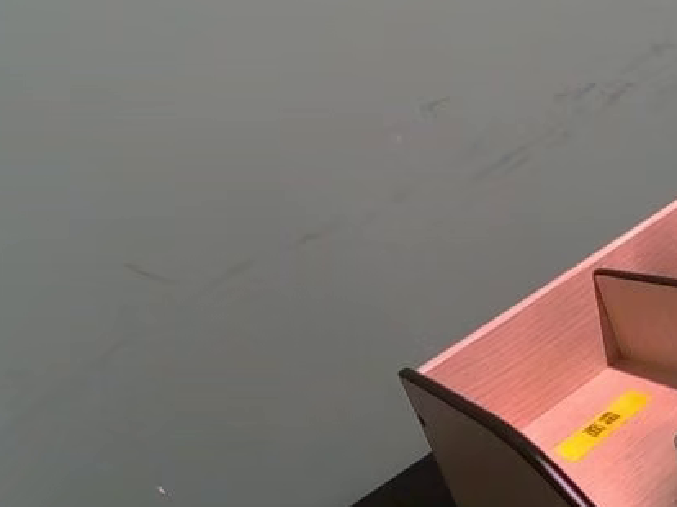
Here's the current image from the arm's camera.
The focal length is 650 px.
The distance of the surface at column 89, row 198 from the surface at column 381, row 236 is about 17.7 cm.
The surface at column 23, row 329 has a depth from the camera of 37.8 cm.
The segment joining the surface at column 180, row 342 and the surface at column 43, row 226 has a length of 10.3 cm.
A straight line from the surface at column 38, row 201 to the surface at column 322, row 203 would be 16.0 cm long.
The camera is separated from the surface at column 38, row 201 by 36.3 cm.
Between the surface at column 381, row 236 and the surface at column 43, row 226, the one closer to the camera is the surface at column 43, row 226.
